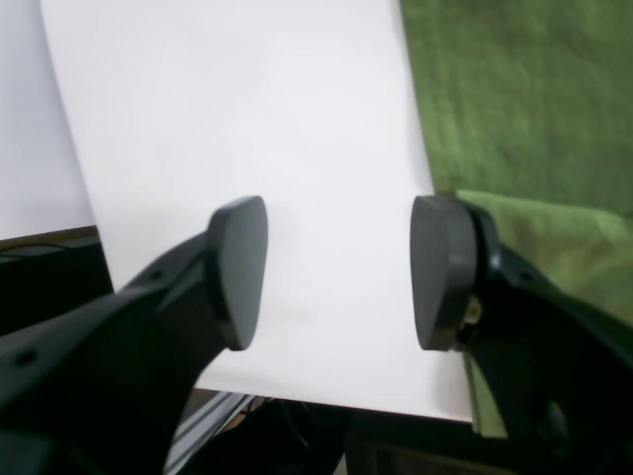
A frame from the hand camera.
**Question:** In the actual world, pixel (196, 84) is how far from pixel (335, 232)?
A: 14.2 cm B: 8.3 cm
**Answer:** A

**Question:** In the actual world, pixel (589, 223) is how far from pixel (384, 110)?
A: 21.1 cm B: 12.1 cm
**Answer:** B

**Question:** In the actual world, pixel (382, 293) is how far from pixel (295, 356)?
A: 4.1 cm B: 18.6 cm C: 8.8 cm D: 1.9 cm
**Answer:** C

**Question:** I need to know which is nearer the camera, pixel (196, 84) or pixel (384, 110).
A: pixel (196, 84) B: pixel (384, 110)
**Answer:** B

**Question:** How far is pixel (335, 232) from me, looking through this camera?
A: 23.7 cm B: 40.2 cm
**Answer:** A

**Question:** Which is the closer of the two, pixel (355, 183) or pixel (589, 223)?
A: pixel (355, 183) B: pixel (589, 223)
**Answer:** B

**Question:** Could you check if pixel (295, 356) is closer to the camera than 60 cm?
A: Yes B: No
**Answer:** A

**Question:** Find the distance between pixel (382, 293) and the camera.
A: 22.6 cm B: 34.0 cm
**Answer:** A

